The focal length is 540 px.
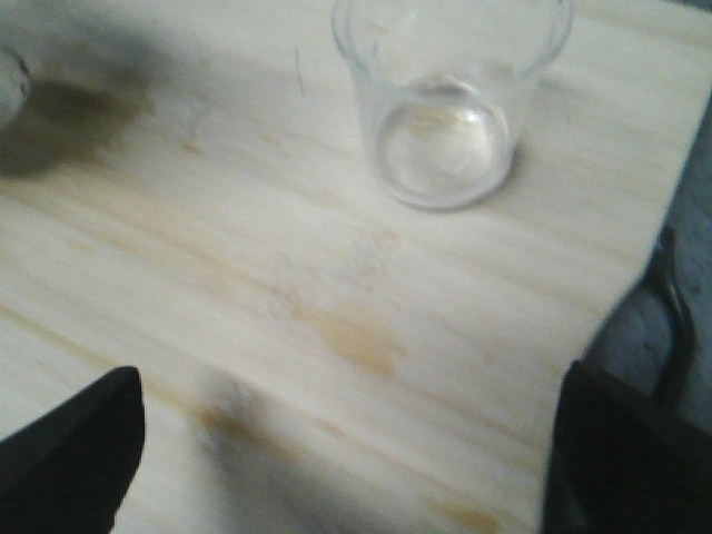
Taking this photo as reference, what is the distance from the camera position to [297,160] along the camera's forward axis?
0.17m

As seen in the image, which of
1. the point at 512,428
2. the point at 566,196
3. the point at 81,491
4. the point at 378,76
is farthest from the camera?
the point at 378,76

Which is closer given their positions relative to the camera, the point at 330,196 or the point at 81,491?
the point at 81,491

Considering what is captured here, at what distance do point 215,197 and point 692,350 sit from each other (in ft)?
0.49

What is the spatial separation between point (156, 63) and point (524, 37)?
0.13 meters

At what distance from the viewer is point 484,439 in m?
0.14

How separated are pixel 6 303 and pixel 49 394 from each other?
0.107 feet

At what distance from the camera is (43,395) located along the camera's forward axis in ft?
0.49

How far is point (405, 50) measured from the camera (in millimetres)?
186

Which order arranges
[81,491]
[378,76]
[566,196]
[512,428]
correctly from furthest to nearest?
[378,76] > [566,196] > [512,428] > [81,491]

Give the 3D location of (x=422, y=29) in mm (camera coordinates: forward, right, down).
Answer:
(188, 21, -78)

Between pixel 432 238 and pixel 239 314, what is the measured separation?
0.06 metres

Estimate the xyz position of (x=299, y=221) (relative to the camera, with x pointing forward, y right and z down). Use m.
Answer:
(0.165, -0.018, -0.010)

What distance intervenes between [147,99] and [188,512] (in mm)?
130

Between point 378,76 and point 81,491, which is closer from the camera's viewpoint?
point 81,491

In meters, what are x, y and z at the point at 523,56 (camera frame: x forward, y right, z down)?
(0.181, 0.054, -0.066)

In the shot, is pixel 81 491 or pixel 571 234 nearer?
pixel 81 491

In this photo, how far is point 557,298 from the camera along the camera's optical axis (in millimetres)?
151

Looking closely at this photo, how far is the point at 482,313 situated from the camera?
0.494 feet

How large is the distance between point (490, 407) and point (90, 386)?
0.308 feet

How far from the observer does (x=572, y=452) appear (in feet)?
0.35

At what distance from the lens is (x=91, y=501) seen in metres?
0.09

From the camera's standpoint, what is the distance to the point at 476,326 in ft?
0.49
